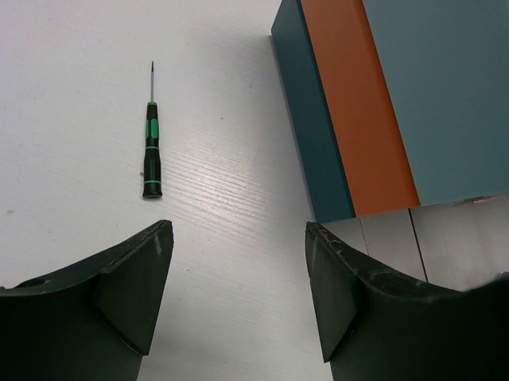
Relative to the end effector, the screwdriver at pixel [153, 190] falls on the left.
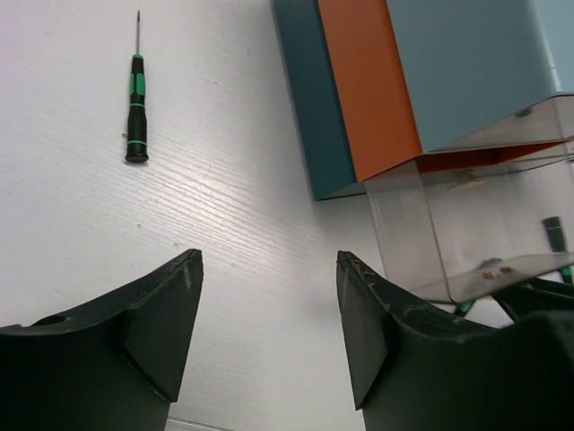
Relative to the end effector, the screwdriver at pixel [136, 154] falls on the left.
